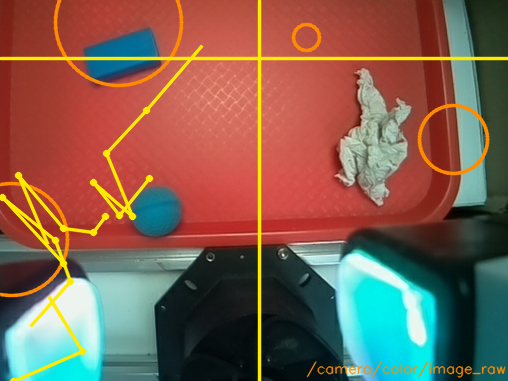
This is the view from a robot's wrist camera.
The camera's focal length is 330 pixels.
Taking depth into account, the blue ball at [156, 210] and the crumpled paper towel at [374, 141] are 19.1 cm apart.
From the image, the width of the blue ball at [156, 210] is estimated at 4.2 cm.
